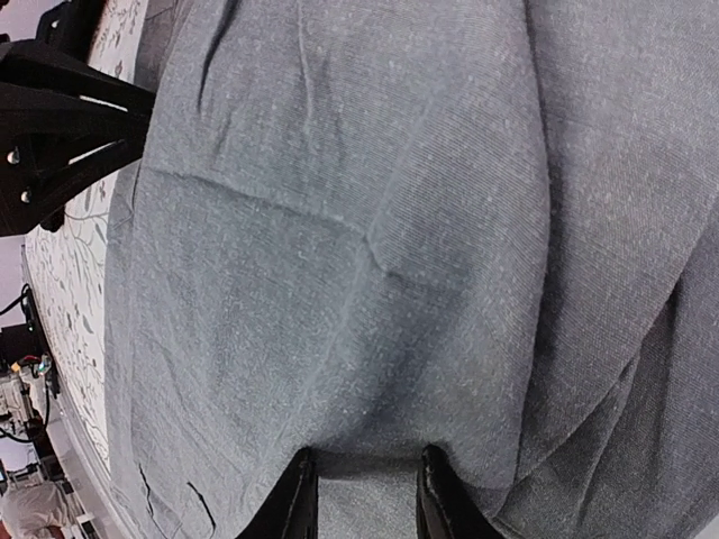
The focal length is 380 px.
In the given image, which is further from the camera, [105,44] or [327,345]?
[105,44]

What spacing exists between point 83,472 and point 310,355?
1.962ft

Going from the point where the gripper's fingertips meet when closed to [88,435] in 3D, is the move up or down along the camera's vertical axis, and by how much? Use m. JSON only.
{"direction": "down", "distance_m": 0.142}

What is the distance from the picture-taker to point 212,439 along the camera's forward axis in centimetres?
15.0

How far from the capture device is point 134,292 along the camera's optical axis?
0.576 ft

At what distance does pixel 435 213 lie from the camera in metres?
0.087

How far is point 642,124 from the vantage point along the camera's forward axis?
0.063 m

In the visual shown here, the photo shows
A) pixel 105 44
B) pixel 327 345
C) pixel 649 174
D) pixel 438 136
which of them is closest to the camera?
pixel 649 174

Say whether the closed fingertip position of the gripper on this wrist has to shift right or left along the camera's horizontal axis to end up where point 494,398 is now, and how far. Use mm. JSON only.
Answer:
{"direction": "right", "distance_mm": 29}

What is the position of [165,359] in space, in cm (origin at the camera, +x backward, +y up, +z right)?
(-16.6, -4.5, -9.5)

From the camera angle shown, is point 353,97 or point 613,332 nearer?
point 613,332

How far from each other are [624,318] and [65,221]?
39.4 centimetres

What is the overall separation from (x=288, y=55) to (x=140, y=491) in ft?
1.041

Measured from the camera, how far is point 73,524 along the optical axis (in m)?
0.672

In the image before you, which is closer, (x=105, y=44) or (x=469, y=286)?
(x=469, y=286)

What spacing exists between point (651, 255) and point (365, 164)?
72mm

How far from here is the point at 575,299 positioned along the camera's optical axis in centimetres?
7.3

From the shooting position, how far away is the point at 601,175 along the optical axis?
0.225 feet

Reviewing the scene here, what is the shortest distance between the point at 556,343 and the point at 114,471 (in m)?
0.380

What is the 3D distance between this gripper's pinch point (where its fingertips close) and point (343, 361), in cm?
2.9

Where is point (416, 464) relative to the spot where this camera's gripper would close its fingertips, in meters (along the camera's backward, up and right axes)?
(-0.001, -0.001, 0.014)

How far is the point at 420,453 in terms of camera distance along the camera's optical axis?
0.306ft

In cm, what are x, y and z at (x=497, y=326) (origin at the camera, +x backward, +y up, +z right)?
(-7.9, -1.3, 2.9)

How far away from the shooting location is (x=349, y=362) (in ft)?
0.325

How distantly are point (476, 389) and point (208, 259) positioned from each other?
10.3cm

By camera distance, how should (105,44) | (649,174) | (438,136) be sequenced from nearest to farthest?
(649,174), (438,136), (105,44)

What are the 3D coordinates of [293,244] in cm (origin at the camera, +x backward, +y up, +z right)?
(-11.4, 0.7, -2.0)
